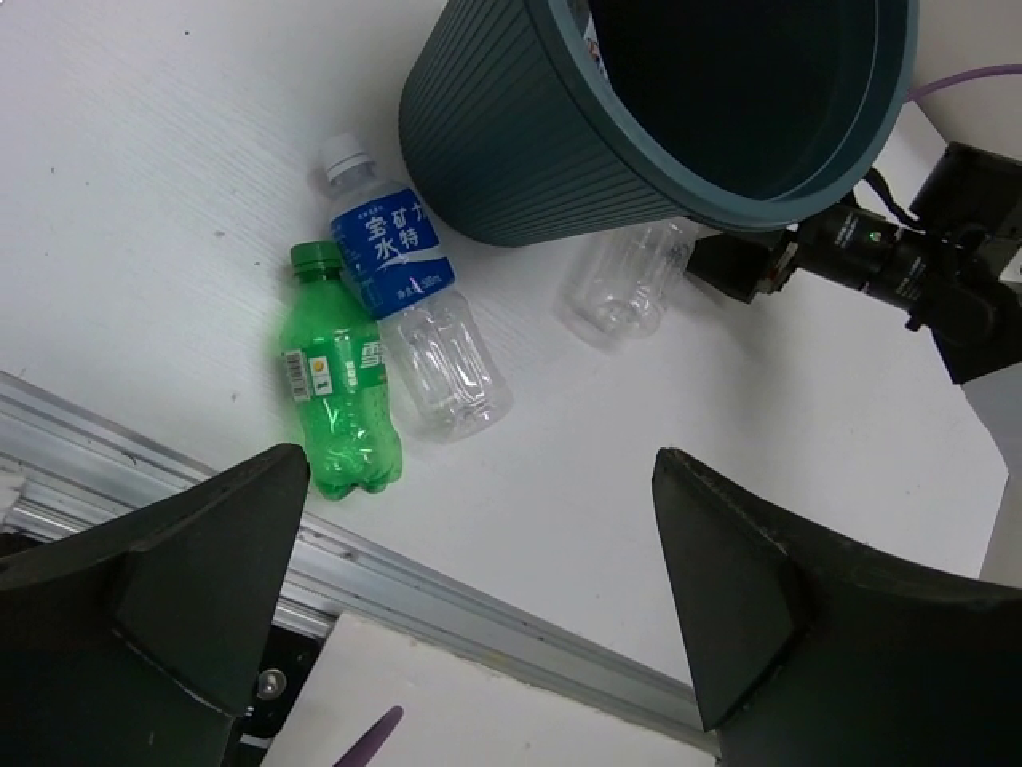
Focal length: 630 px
Estimate the physical length of the green bottle at pixel (336, 392) from the picture. Use a full sentence.
The longest visible dimension of the green bottle at pixel (336, 392) is 155 millimetres.

I'm curious how wide the green bottle at pixel (336, 392) is. Use a full sentence.
Measured across, the green bottle at pixel (336, 392) comes to 59 millimetres.

Between the green bottle at pixel (336, 392) and the blue-label bottle at pixel (400, 280), how far is it? Use a full sentence.
The distance from the blue-label bottle at pixel (400, 280) to the green bottle at pixel (336, 392) is 79 millimetres.

